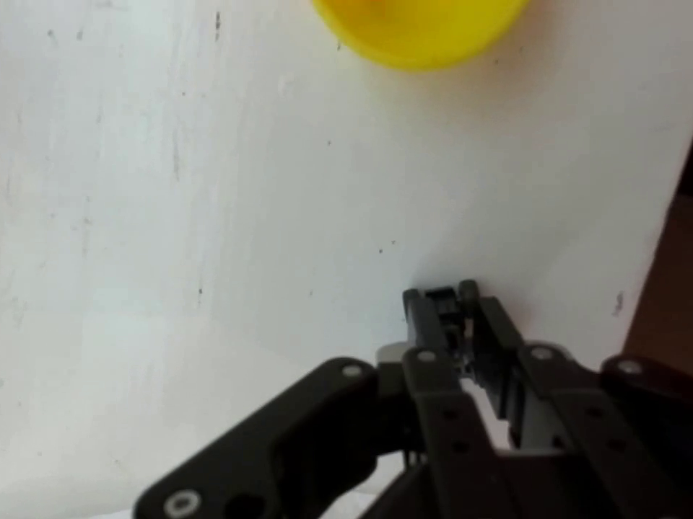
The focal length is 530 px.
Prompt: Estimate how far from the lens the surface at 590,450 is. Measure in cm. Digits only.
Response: 8.6

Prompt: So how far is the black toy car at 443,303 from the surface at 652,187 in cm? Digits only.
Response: 7.6

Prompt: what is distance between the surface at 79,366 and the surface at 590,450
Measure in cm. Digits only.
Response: 17.1

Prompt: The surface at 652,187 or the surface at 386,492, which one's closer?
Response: surface at 386,492

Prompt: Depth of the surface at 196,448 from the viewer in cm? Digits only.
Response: 19.6

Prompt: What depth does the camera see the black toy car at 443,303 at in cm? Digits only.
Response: 17.2

